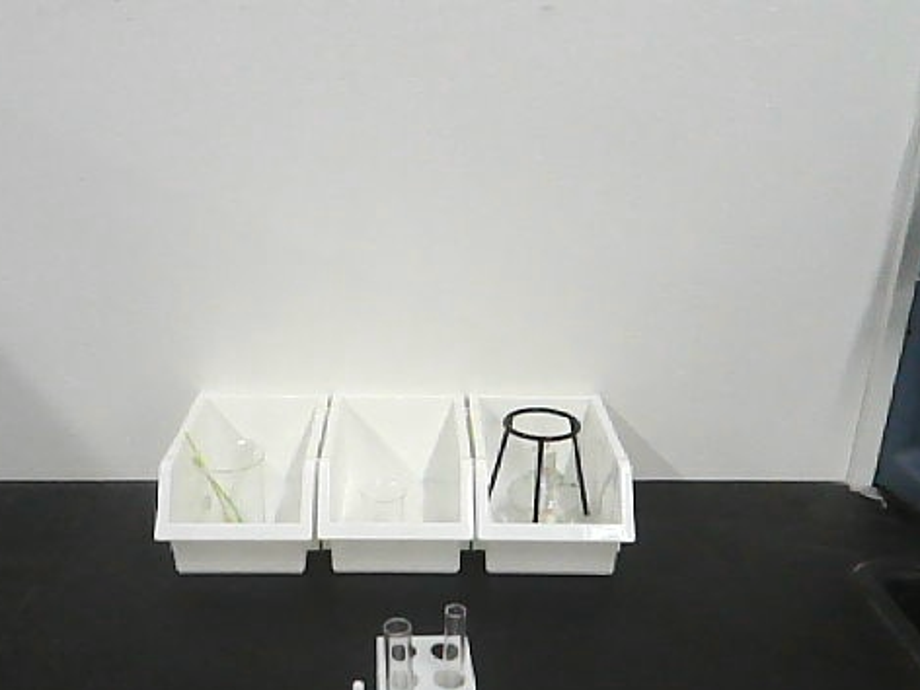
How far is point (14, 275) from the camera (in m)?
1.06
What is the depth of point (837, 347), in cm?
109.4
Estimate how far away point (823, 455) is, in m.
1.15
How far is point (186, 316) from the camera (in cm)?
107.1
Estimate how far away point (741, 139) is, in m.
1.00
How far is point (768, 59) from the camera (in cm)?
96.8
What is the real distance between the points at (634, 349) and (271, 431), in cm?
42.5
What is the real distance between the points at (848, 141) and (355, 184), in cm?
51.5
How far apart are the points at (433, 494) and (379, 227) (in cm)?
31.3
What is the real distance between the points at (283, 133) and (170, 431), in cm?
36.0
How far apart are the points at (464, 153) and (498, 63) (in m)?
0.09
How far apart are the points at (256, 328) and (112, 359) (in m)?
0.17
